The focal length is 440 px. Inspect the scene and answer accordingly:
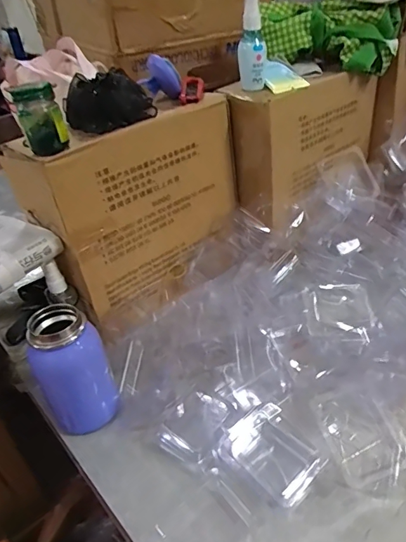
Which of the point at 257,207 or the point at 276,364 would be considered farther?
the point at 257,207

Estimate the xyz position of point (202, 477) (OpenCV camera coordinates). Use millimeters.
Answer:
(0, 212, 447)

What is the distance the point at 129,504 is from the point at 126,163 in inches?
15.20

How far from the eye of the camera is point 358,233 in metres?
0.67

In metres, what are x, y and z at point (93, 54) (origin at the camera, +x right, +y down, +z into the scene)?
(-0.210, -0.418, 0.880)

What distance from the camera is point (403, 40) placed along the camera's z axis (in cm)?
69.9

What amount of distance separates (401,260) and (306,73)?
32.4cm

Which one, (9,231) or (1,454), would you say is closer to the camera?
(9,231)

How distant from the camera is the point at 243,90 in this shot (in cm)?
64.9

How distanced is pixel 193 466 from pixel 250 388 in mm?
109

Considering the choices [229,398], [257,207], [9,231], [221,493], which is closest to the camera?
[221,493]

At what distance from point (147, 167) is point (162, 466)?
0.36 m

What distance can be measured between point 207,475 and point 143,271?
0.977 ft

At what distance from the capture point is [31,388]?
1.915ft

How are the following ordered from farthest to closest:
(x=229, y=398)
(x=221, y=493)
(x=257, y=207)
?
(x=257, y=207)
(x=229, y=398)
(x=221, y=493)

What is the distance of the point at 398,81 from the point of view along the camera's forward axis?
733 millimetres

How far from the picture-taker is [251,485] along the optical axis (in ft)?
1.41

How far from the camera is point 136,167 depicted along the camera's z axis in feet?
1.86

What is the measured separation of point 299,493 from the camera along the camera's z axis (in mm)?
416

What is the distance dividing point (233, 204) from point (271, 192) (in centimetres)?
7.2

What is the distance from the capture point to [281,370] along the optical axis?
52.1 centimetres

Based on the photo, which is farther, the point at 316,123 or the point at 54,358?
the point at 316,123

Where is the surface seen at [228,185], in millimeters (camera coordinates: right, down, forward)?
(41, -134, 693)
